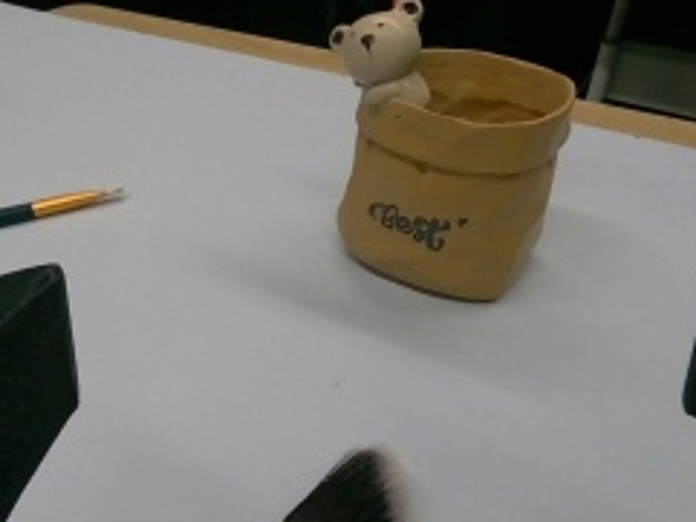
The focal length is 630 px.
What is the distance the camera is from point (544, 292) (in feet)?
0.84

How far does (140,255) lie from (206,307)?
49mm

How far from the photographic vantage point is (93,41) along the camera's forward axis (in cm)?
50.7

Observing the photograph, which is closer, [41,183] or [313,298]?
[313,298]

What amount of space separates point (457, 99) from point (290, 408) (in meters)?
0.15

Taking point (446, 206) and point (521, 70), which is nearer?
point (446, 206)

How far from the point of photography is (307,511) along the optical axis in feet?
0.53

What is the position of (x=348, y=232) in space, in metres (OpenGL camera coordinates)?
(0.000, 0.012, -0.261)

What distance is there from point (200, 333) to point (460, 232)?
103 mm

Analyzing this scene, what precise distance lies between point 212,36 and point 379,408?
491mm

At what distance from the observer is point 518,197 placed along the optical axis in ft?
0.73

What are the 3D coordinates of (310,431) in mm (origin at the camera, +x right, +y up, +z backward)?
(-12, -54, -198)

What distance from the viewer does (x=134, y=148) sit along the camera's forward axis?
356 mm

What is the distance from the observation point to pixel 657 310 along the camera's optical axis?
0.817 ft

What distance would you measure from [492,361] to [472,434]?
0.03 m

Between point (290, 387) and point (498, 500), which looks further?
point (290, 387)

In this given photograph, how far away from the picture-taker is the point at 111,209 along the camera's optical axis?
304 millimetres

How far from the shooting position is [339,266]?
268mm

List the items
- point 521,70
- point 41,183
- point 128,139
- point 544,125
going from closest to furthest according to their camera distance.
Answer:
point 544,125 < point 521,70 < point 41,183 < point 128,139

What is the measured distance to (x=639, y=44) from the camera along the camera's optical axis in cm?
152.9

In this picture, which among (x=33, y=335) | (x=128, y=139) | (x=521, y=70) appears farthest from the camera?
(x=128, y=139)

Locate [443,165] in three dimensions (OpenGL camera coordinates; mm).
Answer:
(32, 32, -216)

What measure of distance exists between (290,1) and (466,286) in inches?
57.73
